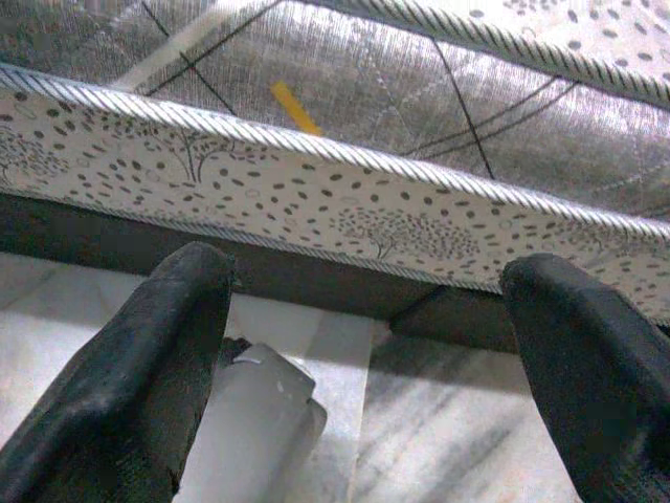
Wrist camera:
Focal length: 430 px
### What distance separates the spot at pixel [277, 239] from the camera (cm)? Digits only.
32.5

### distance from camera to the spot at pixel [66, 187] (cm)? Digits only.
29.2

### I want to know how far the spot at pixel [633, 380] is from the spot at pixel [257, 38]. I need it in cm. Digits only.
18.1

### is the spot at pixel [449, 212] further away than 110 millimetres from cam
Yep

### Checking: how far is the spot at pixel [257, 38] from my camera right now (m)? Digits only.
0.182

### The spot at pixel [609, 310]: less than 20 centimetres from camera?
Yep

